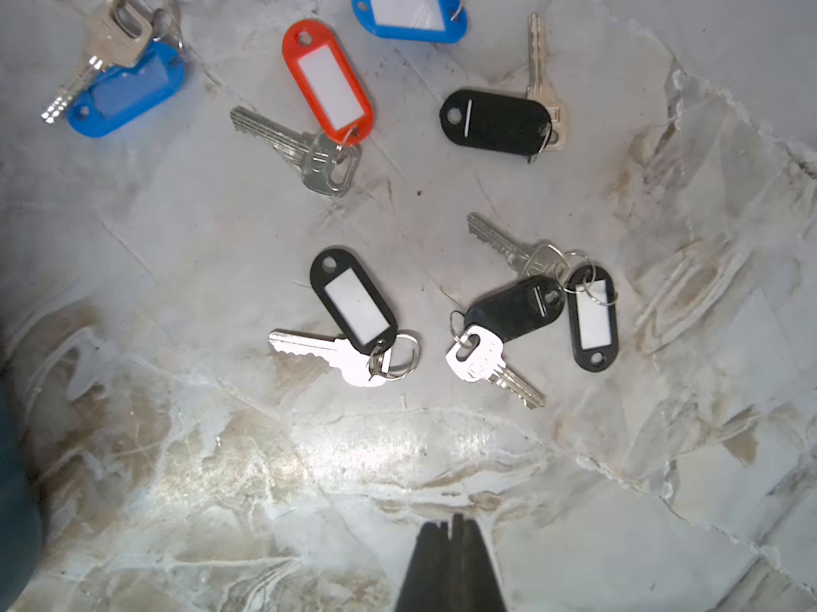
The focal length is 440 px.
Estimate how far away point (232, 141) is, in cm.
17.8
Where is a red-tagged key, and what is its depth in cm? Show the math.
Position in the image: (316, 60)
Edge pixels: (304, 94), (351, 69)
Span in the image = sqrt((351 - 304)^2 + (94 - 69)^2) = 53 px
Actual span ≈ 2.1 cm
Depth = focal length * actual span / span in the image = 440 * 2.1 / 53 = 17.4 cm
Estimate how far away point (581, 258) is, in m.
0.204
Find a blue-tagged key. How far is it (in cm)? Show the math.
Position in the image: (123, 92)
Edge pixels: (71, 125), (181, 57)
Span in the image = sqrt((181 - 71)^2 + (125 - 57)^2) = 129 px
Actual span ≈ 4.8 cm
Depth = focal length * actual span / span in the image = 440 * 4.8 / 129 = 16.4 cm
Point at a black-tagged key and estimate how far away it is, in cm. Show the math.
Position in the image: (342, 285)
Edge pixels: (321, 252), (385, 349)
Span in the image = sqrt((385 - 321)^2 + (349 - 252)^2) = 116 px
Actual span ≈ 4.8 cm
Depth = focal length * actual span / span in the image = 440 * 4.8 / 116 = 18.2 cm
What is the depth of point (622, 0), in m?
0.191
